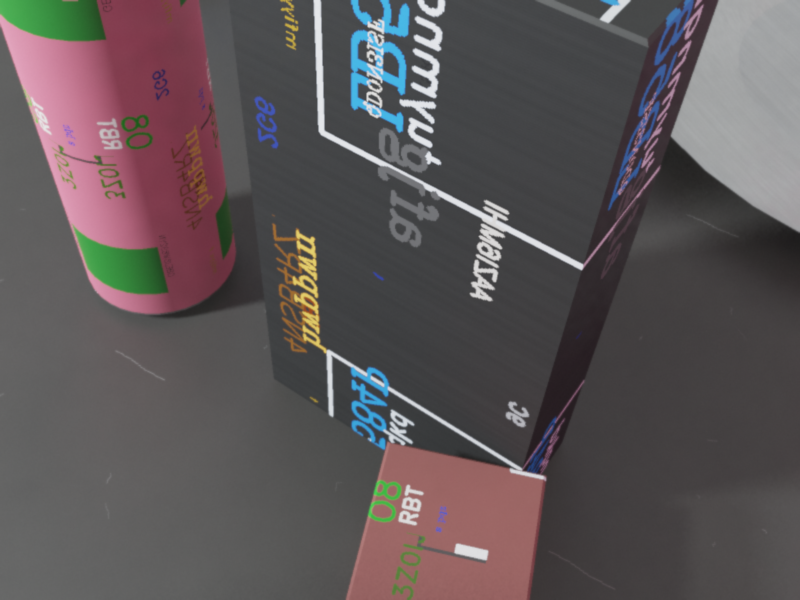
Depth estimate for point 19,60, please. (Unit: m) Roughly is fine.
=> ~0.25 meters
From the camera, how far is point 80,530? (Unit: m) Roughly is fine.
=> ~0.28 meters
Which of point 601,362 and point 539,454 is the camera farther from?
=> point 601,362
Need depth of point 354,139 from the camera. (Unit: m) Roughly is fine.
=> ~0.20 meters
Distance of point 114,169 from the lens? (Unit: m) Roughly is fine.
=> ~0.27 meters
